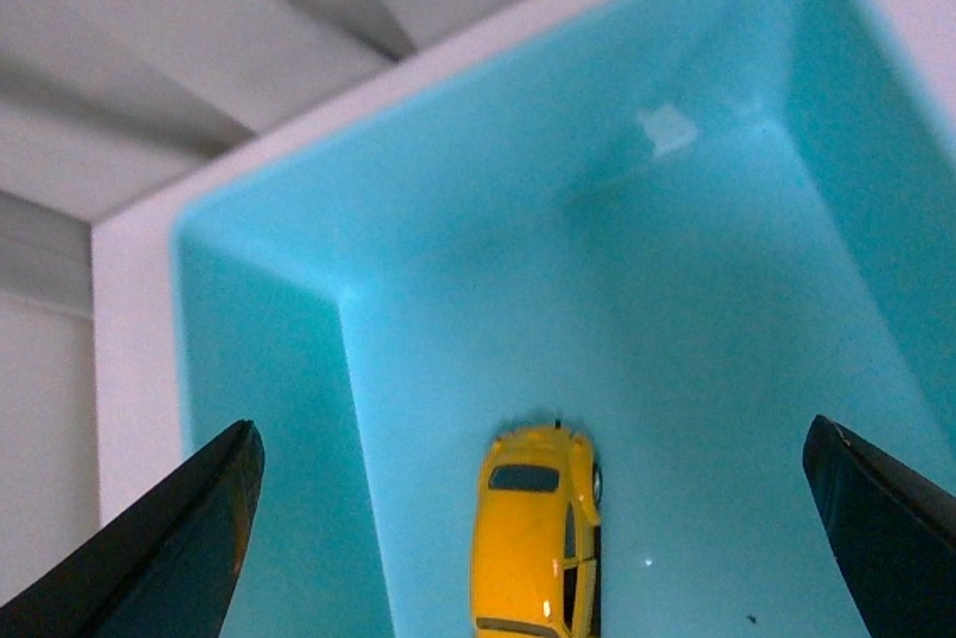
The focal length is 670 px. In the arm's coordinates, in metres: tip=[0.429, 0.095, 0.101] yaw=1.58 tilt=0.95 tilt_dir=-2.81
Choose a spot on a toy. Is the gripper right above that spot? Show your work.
Toy: pixel (534, 551)
Spot straight below the gripper: (667, 492)
Error right in the image ≈ -0.042 m
Error up in the image ≈ -0.022 m
Image right, in the arm's axes = (cos(yaw), sin(yaw)) = (cos(1.58), sin(1.58)) = (-0.009, 1.000)
Image up, in the arm's axes = (-sin(yaw), cos(yaw)) = (-1.000, -0.009)
Move = error right × image right + error up × image up = -0.042 × (-0.009, 1.000) + (-0.022) × (-1.000, -0.009) = (0.022, -0.042) m
New position = tip + move = (0.429, 0.095) + (0.022, -0.042) = (0.451, 0.053) m
Distance to move = √(0.022² + (-0.042)²) = 0.047 m
Lined up (within 0.02 m)? 0.047 ≥ 0.02, so no
